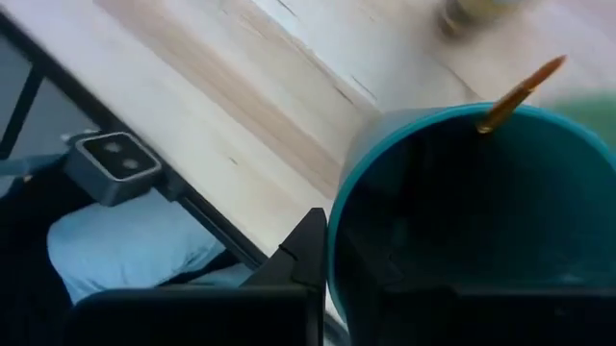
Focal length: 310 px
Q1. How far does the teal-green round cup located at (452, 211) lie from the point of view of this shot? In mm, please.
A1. 170

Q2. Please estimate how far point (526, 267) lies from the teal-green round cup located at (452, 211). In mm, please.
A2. 58

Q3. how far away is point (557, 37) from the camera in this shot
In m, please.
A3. 0.167

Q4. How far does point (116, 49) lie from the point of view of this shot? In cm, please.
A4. 23.3

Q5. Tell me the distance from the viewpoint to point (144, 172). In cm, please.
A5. 22.6

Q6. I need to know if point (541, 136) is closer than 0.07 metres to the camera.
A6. no

